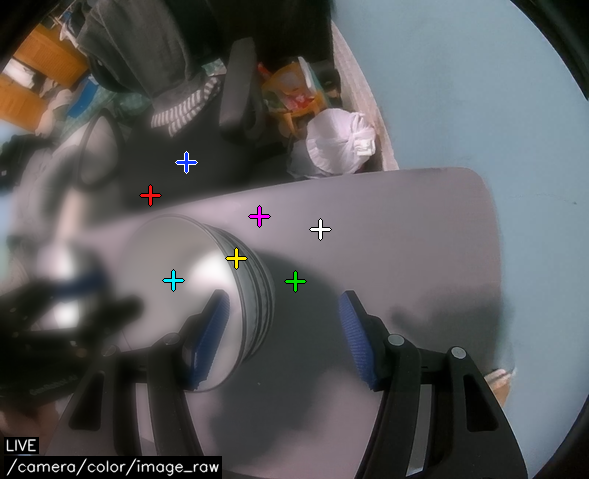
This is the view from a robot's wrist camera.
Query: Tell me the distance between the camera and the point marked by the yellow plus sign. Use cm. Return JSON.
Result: {"answer_cm": 11.9}
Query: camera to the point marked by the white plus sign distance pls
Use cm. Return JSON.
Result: {"answer_cm": 20.1}
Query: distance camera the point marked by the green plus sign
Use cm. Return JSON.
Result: {"answer_cm": 20.1}
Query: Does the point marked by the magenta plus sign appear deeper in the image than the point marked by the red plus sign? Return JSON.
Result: {"answer": false}
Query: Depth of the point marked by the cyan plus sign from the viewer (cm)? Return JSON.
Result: {"answer_cm": 17.0}
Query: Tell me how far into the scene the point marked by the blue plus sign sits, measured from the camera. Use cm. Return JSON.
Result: {"answer_cm": 50.6}
